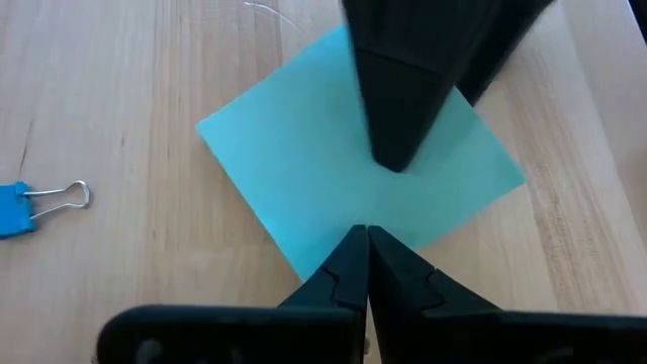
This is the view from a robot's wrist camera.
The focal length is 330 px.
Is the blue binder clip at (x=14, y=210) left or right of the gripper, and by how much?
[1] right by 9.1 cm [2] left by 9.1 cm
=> 2
